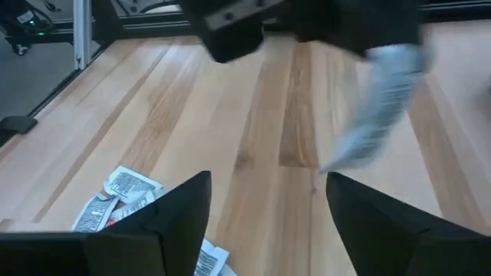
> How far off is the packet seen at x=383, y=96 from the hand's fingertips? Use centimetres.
5.9 centimetres
